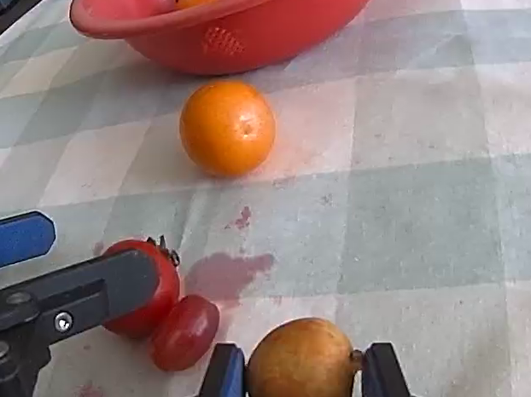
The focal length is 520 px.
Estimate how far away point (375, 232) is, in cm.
17.8
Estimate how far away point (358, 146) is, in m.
0.21
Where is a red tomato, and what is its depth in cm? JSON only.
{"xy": [182, 336], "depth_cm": 15.9}
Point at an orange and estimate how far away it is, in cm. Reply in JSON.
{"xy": [224, 117], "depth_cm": 19.2}
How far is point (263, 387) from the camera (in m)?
0.12
